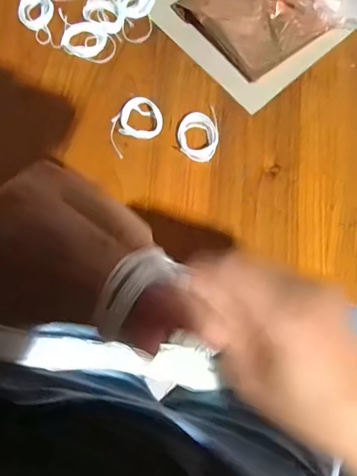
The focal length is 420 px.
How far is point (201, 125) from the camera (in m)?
0.38
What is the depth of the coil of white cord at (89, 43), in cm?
41.2
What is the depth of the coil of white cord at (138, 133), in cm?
38.8
